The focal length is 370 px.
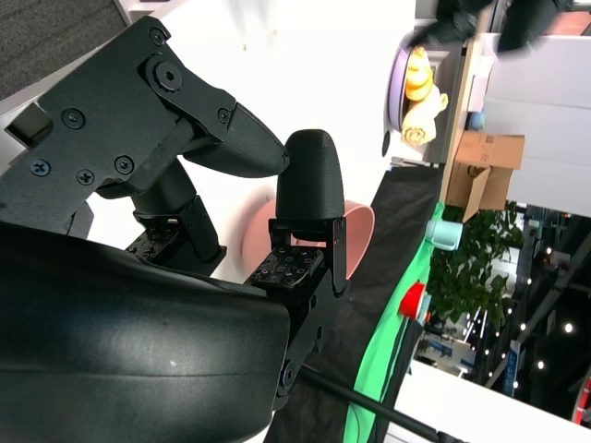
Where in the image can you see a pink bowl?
(355, 232)

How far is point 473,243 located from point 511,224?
0.420 m

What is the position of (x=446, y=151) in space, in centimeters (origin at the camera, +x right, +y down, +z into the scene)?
(68.7, -33.4, 167.8)

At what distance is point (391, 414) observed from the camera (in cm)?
76.5

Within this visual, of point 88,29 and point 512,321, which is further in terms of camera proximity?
point 512,321

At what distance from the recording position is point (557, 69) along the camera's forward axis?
5.689 feet

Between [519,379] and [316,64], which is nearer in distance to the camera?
[316,64]

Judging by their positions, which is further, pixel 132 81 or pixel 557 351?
pixel 557 351

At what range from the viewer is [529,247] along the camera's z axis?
471.6 centimetres

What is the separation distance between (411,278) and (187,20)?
89.0 cm

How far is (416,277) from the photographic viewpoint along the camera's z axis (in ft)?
3.347

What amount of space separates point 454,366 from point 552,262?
1830mm

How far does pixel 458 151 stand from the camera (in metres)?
1.867

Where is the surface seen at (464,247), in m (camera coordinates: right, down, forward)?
(1.686, 0.240, 3.664)

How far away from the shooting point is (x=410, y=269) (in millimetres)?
972

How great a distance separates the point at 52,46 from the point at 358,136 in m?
0.732

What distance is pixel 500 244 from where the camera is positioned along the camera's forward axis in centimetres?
363.5

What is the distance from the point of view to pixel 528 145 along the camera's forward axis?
202.4 centimetres
